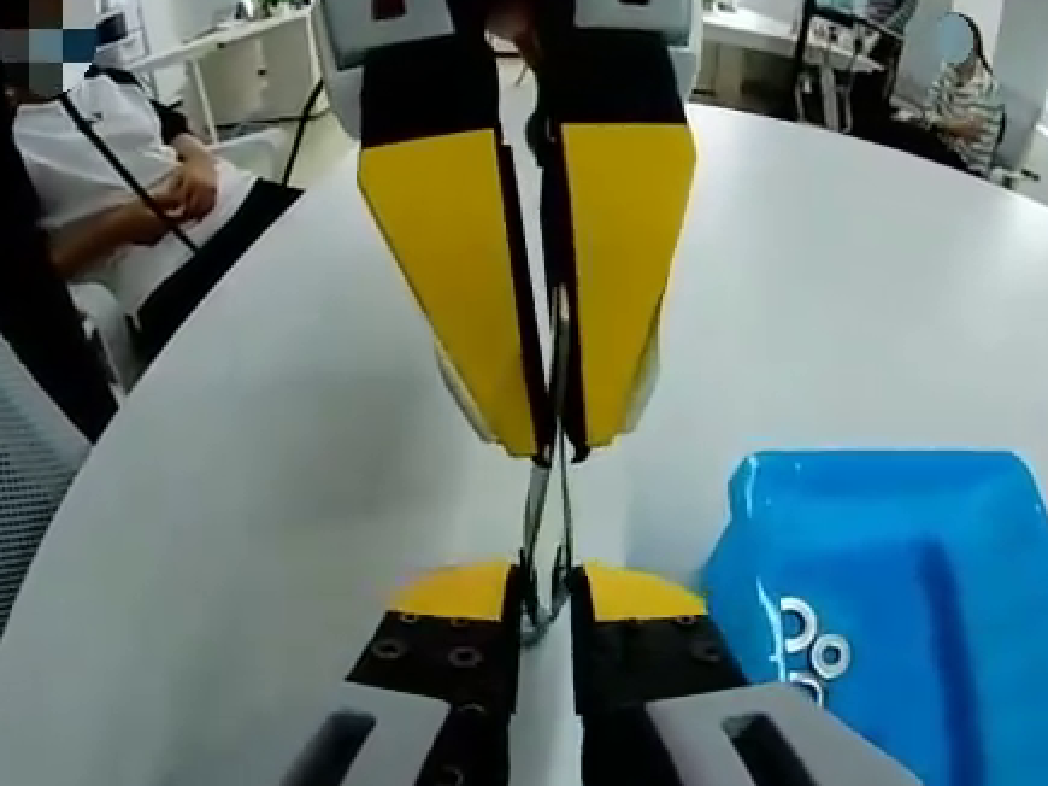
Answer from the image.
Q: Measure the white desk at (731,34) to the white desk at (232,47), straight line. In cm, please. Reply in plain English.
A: A straight line from the white desk at (731,34) to the white desk at (232,47) would be 298.2 centimeters long.
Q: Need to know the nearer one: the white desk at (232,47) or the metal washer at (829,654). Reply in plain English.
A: In the comparison between the white desk at (232,47) and the metal washer at (829,654), the closer to the camera is the metal washer.
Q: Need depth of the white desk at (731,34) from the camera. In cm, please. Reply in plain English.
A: Relative to the camera, the white desk at (731,34) sits at a depth of 167.3 centimeters.
